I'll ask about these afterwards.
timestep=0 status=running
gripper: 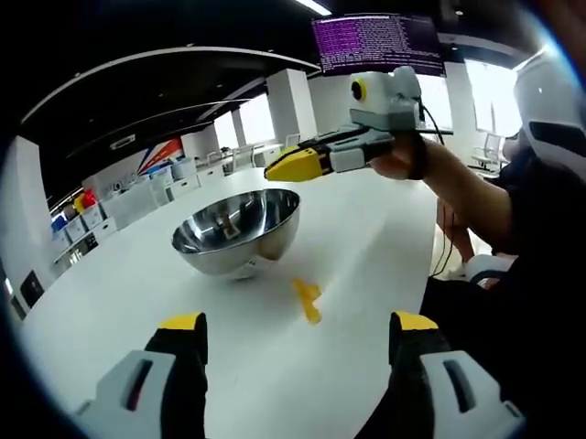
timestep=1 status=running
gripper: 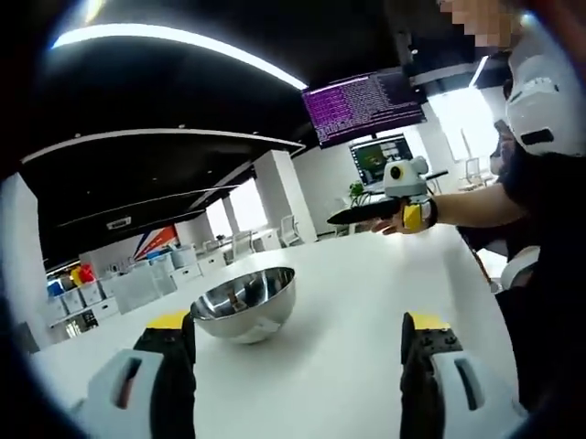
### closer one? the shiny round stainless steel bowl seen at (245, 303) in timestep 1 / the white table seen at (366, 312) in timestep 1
the white table

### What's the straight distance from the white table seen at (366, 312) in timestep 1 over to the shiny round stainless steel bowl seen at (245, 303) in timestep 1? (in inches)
8.8 inches

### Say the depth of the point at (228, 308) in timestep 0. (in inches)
8.8 inches

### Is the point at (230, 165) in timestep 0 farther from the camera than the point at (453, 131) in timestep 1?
no

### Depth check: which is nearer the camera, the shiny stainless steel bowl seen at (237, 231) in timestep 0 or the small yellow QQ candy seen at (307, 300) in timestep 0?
the small yellow QQ candy

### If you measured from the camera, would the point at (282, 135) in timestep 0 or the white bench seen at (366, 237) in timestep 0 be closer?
the white bench seen at (366, 237) in timestep 0

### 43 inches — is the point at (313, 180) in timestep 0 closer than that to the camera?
yes

